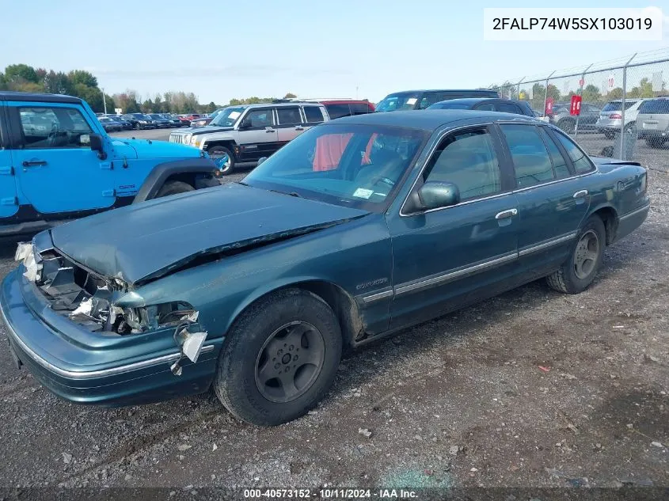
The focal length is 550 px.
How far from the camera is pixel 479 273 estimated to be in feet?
12.8

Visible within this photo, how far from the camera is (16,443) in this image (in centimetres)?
290

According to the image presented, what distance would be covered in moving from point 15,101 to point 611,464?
22.1 ft

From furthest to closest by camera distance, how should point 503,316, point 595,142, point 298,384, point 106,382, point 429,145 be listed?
point 595,142, point 503,316, point 429,145, point 298,384, point 106,382

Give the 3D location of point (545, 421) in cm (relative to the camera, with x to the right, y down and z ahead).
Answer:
(119, 96, 310)

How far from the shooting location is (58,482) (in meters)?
2.61

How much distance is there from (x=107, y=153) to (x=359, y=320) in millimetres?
4881

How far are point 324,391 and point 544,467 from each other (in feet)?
4.00

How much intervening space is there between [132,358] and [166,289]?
34 cm

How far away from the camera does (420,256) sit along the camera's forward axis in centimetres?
346

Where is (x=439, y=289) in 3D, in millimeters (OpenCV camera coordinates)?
(690, 256, 3650)

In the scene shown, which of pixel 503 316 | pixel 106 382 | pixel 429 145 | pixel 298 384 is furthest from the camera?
pixel 503 316

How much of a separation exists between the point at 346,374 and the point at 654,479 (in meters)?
1.77

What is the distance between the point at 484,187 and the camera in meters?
3.96

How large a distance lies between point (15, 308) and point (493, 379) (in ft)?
9.47

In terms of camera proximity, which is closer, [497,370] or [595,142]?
[497,370]

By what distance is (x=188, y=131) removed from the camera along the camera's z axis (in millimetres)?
13961

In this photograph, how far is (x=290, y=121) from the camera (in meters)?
14.5

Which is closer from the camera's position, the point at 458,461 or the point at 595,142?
the point at 458,461

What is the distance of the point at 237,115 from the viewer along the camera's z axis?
47.2 ft

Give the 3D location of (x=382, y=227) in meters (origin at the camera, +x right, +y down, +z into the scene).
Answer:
(0.29, -0.14, 3.30)

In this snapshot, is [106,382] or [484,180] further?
[484,180]

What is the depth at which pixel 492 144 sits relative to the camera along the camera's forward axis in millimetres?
4105
